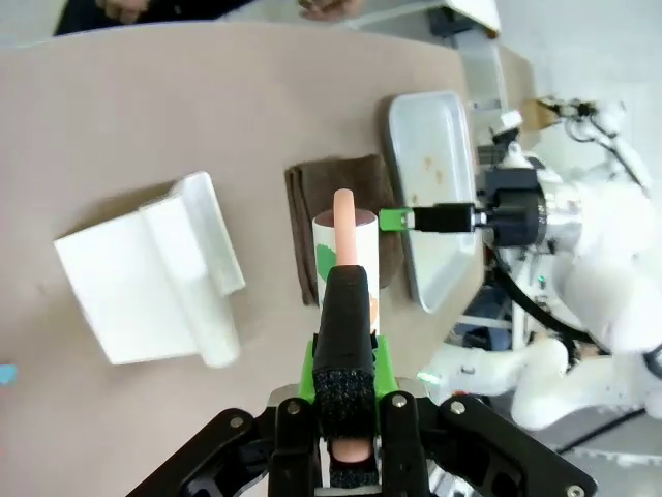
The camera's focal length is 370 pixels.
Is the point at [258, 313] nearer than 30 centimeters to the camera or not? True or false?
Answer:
False
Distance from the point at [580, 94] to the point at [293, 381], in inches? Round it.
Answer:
153 inches
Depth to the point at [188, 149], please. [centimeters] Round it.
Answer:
29 centimeters
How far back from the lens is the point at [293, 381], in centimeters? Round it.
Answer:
41 centimeters
